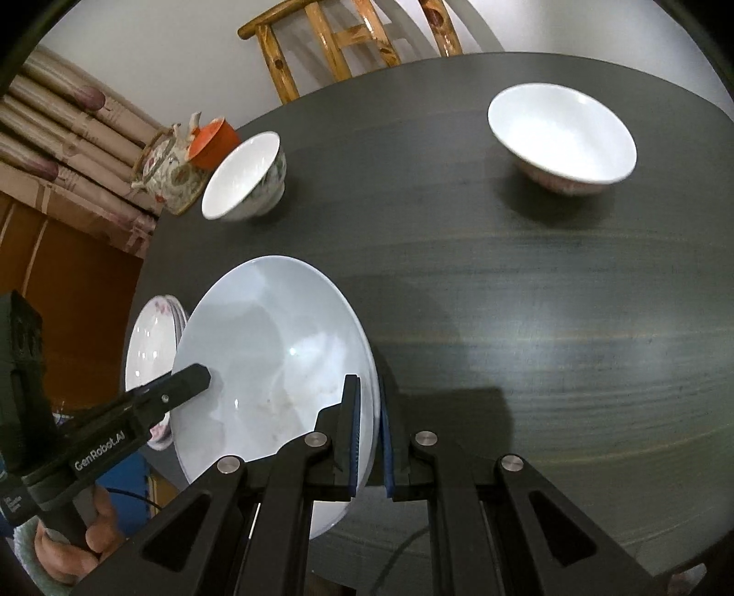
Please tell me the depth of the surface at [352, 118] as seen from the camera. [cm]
28.0 cm
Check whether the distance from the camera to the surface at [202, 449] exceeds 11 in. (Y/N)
N
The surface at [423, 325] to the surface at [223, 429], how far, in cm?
15.3 cm
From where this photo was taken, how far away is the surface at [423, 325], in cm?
18.6 cm
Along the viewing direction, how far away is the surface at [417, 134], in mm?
234 mm
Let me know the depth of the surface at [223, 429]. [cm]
16.1 cm
